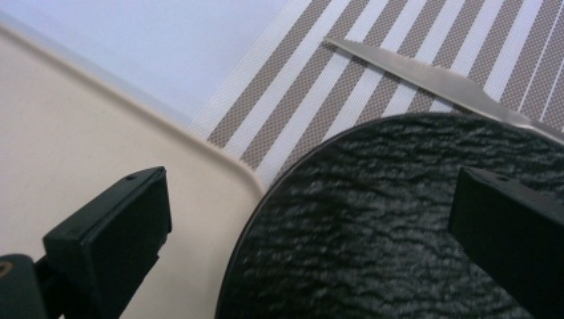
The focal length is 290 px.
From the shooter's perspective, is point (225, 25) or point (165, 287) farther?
point (225, 25)

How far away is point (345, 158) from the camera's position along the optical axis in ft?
0.464

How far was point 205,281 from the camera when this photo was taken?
14.3 centimetres

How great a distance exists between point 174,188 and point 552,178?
0.191m

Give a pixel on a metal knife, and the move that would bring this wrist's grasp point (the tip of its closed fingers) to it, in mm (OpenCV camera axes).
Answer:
(439, 83), offset (89, -54, 65)

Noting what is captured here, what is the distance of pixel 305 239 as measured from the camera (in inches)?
5.25

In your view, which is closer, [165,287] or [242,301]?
[242,301]

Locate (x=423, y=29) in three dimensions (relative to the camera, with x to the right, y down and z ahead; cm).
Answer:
(9.5, -8.7, 19.3)

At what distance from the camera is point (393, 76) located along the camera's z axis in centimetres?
18.0

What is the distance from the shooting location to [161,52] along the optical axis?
7.34 inches

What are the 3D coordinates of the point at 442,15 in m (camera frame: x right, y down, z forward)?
(0.110, -0.099, 0.197)

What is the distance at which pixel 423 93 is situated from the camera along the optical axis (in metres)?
0.177

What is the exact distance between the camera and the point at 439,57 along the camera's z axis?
0.186 m

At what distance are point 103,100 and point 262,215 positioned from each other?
0.408 feet

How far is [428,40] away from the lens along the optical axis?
7.48 inches

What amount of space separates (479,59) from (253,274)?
0.625 ft

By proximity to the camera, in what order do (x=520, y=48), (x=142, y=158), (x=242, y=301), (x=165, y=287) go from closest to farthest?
(x=242, y=301) → (x=165, y=287) → (x=142, y=158) → (x=520, y=48)

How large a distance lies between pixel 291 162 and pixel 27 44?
187 mm
